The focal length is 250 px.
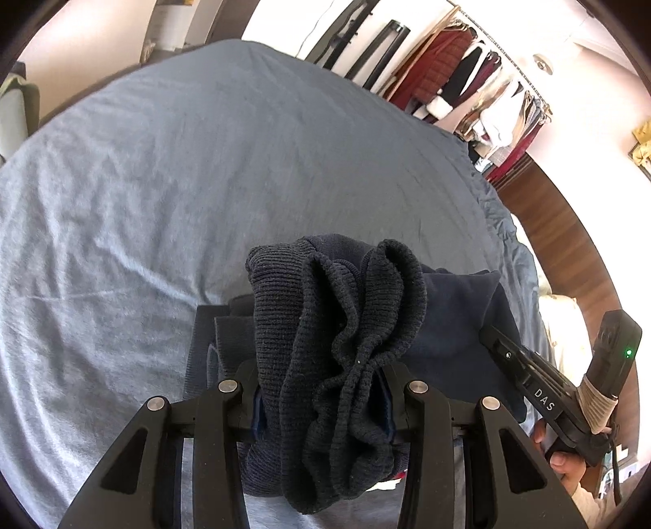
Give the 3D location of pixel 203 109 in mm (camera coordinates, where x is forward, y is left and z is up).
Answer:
(372, 236, 330)

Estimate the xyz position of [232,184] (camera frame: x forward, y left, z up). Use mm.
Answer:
(317, 126, 129)

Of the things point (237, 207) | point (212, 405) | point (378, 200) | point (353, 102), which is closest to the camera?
point (212, 405)

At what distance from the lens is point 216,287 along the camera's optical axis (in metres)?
0.243

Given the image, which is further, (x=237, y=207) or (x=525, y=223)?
(x=525, y=223)

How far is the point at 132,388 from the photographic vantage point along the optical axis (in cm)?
15.1

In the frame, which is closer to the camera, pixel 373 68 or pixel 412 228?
pixel 412 228

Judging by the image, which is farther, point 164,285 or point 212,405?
point 164,285

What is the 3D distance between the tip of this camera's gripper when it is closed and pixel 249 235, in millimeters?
202

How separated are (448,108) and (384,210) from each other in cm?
110.7

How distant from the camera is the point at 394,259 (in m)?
0.089

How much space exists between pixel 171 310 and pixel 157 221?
0.109 meters

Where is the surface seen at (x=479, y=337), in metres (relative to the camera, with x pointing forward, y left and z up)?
(0.196, -0.145, -0.056)

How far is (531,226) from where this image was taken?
111.4cm

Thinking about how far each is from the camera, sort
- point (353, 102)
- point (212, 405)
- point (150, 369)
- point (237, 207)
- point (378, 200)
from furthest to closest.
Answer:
1. point (353, 102)
2. point (378, 200)
3. point (237, 207)
4. point (150, 369)
5. point (212, 405)

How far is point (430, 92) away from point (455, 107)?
0.189 meters

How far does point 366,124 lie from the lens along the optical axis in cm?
69.7

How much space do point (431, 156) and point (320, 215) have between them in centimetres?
78.6

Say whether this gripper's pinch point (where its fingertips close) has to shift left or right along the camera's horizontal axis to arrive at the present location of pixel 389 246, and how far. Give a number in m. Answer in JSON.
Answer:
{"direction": "right", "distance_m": 0.024}

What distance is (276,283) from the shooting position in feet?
0.293

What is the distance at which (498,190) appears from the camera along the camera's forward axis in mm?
1409

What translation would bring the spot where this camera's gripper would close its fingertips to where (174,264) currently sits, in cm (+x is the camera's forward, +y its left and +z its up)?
(9.9, 15.5, 4.8)

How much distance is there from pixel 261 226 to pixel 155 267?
142 mm

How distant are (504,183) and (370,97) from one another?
116.1cm

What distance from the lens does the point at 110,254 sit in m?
0.192

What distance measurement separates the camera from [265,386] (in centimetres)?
8.1

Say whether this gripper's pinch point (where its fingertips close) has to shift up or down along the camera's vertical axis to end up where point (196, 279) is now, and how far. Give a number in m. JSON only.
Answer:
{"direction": "up", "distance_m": 0.032}
